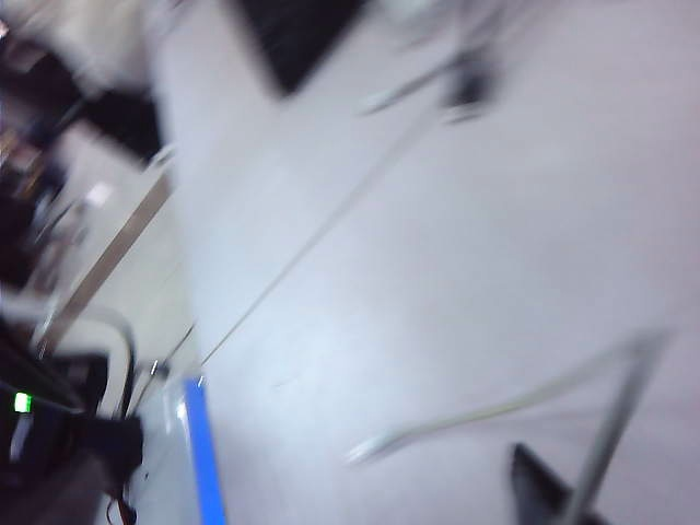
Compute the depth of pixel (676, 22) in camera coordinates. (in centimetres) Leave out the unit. 25.9
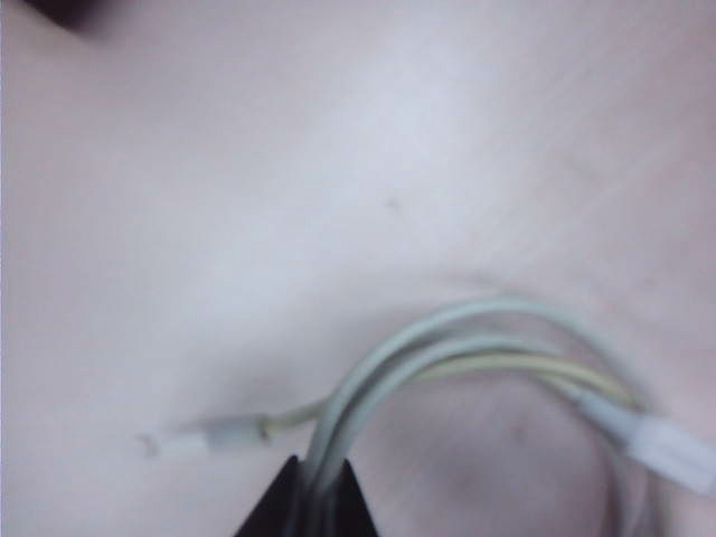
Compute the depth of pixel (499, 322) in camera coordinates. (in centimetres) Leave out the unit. 12.2
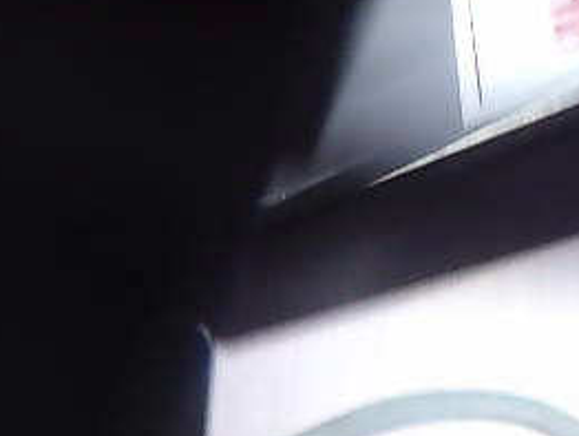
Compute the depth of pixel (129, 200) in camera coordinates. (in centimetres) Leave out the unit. 9.5
